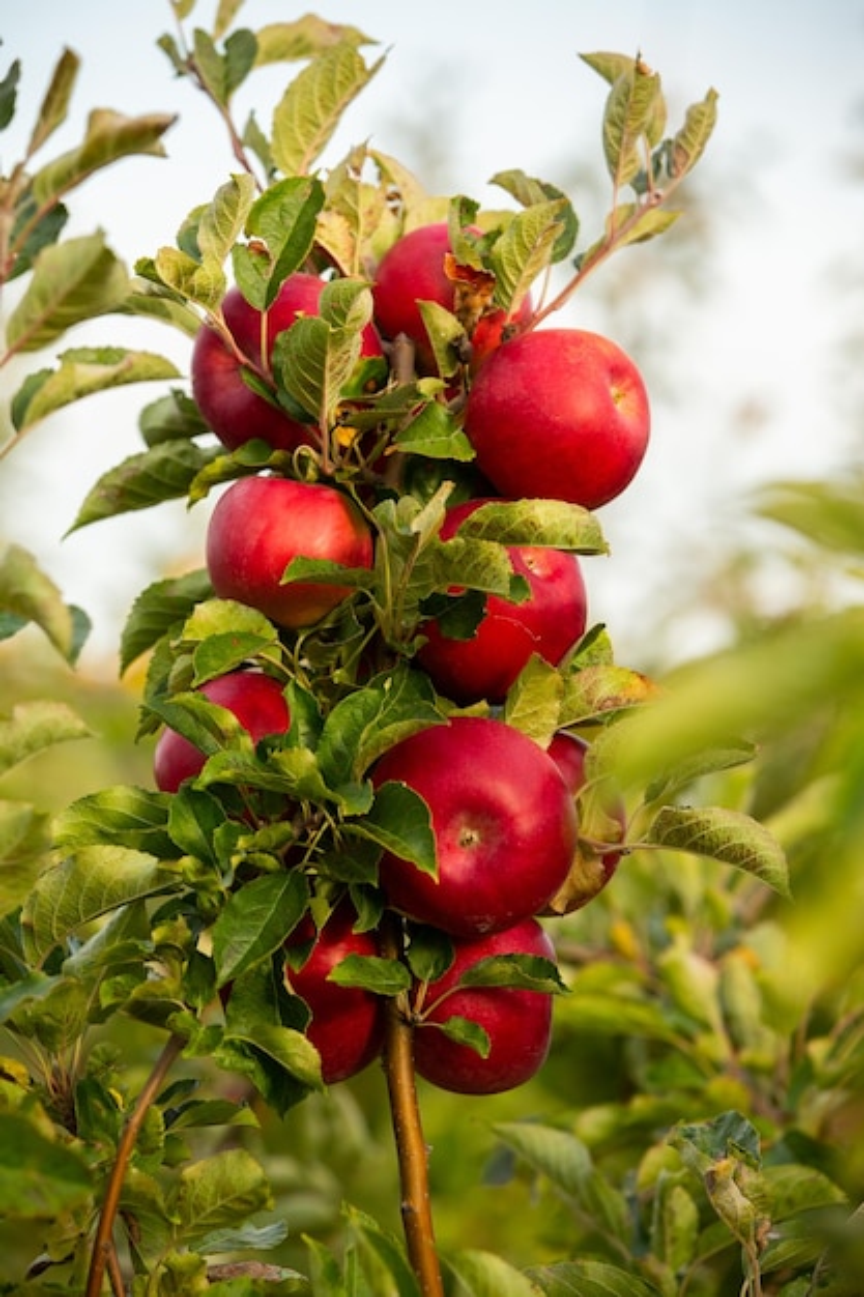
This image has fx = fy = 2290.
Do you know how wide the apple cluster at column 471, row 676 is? about 16.7 cm
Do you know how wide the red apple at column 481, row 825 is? about 7.8 cm
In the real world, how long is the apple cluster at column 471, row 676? about 32.7 cm
